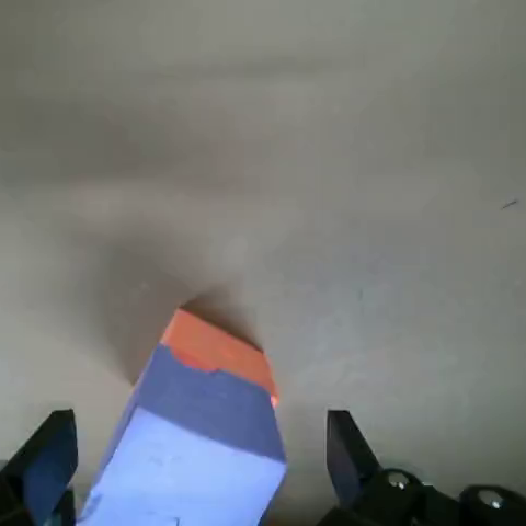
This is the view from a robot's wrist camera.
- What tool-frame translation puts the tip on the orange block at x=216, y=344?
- 2mm right, 3mm up and 76mm forward
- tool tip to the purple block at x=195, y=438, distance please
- 19mm
